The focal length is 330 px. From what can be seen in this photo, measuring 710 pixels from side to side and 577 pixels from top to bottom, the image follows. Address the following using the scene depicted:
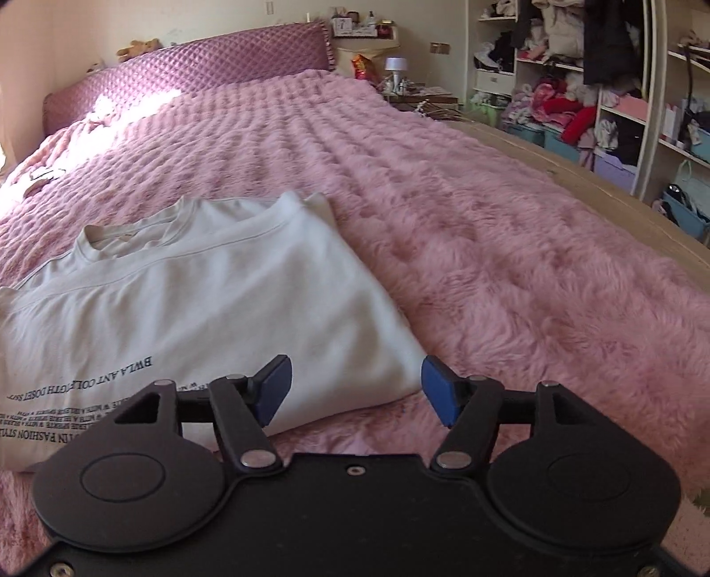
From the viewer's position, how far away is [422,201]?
343mm

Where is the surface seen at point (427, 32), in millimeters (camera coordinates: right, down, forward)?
(530, -1870, 1889)

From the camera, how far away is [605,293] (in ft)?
0.68

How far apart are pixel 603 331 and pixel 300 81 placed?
170.4 cm

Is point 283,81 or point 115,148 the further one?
point 283,81

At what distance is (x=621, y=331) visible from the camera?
0.581 ft

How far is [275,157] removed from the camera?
1.880 feet

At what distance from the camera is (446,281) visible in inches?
9.62

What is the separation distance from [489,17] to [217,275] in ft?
9.17

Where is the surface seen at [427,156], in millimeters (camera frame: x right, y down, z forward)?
(112, -202, 490)

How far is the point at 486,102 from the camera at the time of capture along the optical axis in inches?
83.05

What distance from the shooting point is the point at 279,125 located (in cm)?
87.7

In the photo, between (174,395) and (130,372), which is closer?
(174,395)

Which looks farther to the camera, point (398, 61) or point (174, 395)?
point (398, 61)

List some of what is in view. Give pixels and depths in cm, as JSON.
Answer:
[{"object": "cluttered bedside table", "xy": [412, 95], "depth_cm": 133.6}, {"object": "soft toy", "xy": [137, 46], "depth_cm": 137.5}, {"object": "quilted purple headboard", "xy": [199, 61], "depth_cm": 147.8}]

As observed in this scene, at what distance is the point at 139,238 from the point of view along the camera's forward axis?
0.35 meters

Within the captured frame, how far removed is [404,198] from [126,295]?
303 millimetres

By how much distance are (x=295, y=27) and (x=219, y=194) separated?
181.3 centimetres
